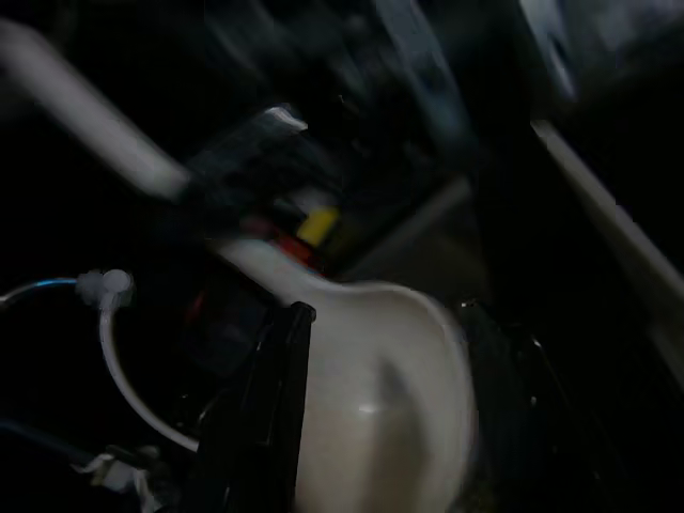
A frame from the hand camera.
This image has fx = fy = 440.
ok so the spot at (79, 286) and the spot at (517, 418), which one is further away from the camera in this shot
the spot at (79, 286)
distance from camera to the spot at (288, 388), in centimetres?
about 7.5 centimetres
How far does the camera sit from the spot at (524, 418), in centimetres?
about 7.3 centimetres
